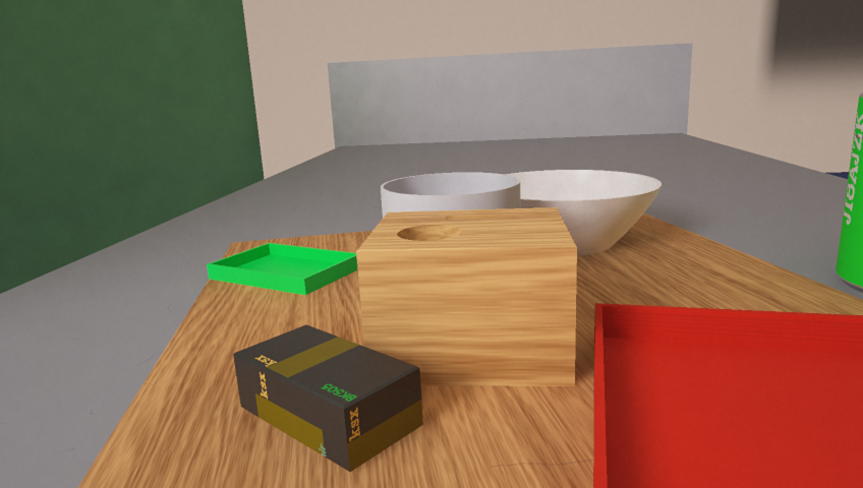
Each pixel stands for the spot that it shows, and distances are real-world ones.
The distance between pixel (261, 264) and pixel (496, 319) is 244 mm.
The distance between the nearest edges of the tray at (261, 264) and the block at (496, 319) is 74 mm.
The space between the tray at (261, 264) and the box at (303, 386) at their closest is 110 mm.
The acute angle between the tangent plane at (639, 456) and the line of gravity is 90 degrees.
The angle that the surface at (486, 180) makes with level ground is 90 degrees.
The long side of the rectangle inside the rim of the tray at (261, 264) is 84 mm.
